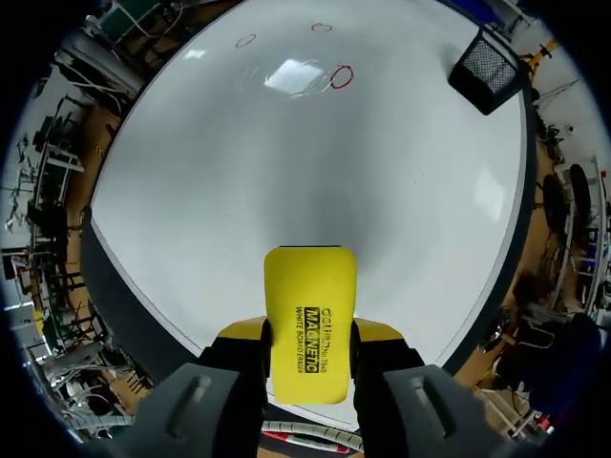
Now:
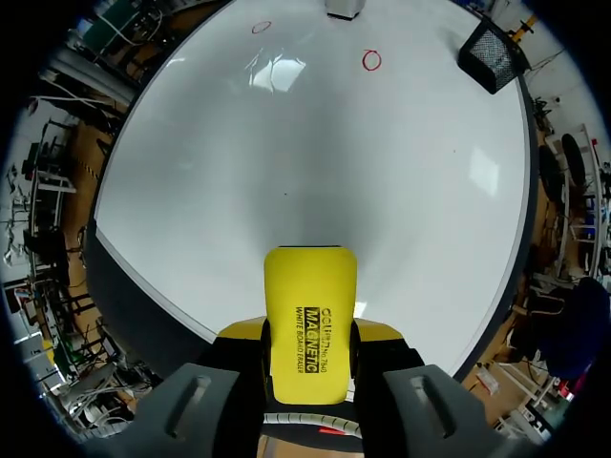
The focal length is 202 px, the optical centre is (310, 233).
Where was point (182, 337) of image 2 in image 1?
[148, 323]
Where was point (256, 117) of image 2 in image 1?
[218, 137]
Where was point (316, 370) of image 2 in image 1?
moved
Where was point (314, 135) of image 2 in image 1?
[264, 159]
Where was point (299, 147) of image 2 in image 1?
[248, 169]
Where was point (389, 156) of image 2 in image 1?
[335, 183]
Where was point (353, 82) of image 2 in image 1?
[315, 101]
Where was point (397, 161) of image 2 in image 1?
[344, 188]
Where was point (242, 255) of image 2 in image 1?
[194, 262]
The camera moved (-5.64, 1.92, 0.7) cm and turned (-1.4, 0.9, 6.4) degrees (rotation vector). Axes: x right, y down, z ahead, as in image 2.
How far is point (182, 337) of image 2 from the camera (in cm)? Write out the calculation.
In image 1: (148, 323)
Lens distortion: too large to triangulate
Estimated depth ≈ 17.9 cm
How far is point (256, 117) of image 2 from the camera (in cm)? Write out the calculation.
In image 1: (218, 137)
Lens distortion: too large to triangulate
Estimated depth ≈ 16.7 cm
